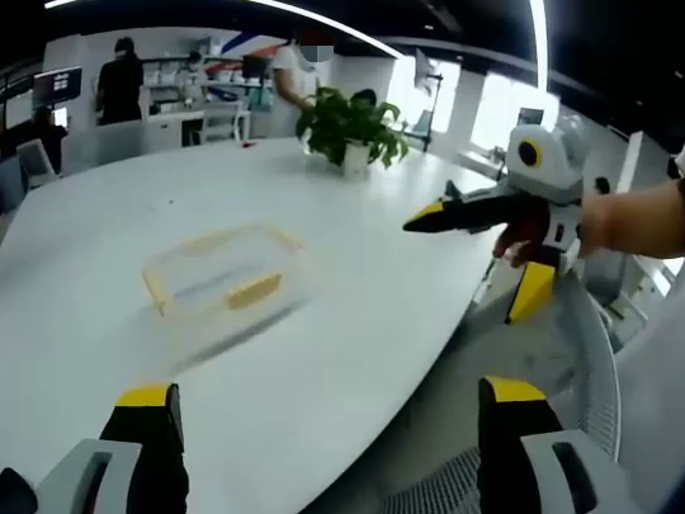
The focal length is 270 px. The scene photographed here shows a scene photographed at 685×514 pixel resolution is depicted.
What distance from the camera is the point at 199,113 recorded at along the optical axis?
90.85 inches

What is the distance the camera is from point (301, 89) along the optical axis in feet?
4.647

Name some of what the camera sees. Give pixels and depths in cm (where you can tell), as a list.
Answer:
- white oval table (349, 322): 32.7 cm
- potted plant (353, 128): 76.6 cm
- clear plastic food container (222, 278)

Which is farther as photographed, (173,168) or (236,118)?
(236,118)

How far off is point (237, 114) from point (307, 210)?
9.161ft

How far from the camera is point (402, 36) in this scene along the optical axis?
4.116 metres

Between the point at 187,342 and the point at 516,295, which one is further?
the point at 187,342

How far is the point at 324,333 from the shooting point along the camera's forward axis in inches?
12.05

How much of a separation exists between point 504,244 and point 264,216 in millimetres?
432

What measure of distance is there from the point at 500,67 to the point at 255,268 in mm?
5976

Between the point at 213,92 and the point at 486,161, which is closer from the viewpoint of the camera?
the point at 486,161

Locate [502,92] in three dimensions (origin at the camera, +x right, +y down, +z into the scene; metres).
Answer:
(3.197, -3.228, 3.857)

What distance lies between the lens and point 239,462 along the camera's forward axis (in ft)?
0.527

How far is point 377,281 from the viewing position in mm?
411

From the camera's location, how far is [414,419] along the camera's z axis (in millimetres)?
237

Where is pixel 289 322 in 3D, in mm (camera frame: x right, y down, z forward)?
(-62, 78, 308)

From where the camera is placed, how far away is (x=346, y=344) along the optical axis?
0.977ft

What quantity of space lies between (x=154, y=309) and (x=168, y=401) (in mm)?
259
